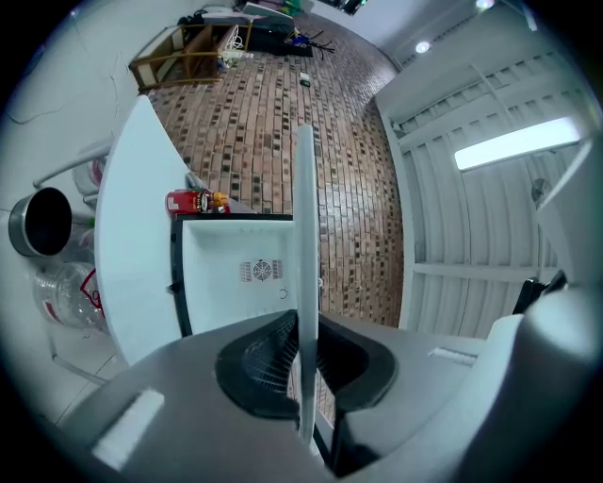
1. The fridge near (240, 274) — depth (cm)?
about 58.7cm
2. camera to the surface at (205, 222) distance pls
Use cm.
about 37.7cm
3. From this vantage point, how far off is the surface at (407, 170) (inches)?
about 62.0in
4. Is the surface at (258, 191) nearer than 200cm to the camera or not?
yes
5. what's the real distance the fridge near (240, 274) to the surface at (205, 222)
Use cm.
about 29.2cm
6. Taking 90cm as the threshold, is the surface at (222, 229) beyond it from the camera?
no
